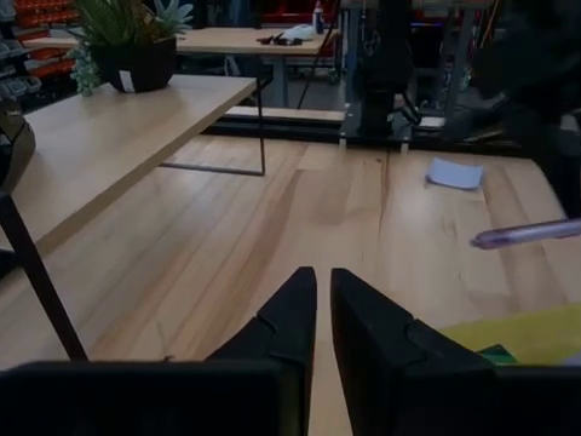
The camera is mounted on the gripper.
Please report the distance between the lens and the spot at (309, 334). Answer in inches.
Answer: 2.8 inches
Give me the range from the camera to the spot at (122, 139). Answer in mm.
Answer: 359 millimetres
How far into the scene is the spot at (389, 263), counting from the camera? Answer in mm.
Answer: 438 millimetres
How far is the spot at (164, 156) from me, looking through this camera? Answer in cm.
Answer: 34.8 centimetres
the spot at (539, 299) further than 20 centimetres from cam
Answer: yes
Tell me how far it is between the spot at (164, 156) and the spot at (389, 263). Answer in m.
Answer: 0.262 metres
